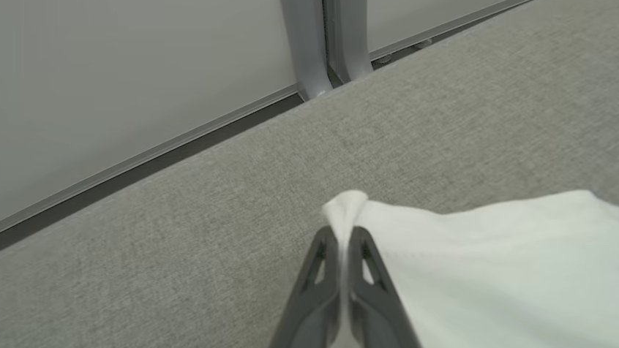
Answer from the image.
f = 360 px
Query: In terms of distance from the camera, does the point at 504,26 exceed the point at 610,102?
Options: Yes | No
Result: Yes
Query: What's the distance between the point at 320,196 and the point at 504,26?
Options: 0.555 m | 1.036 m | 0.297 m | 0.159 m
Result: 0.159 m
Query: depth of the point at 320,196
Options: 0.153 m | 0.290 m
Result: 0.153 m
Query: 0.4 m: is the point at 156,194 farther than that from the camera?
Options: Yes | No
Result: No
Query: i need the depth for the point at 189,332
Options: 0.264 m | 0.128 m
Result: 0.128 m
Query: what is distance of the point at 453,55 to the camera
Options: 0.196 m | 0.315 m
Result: 0.196 m
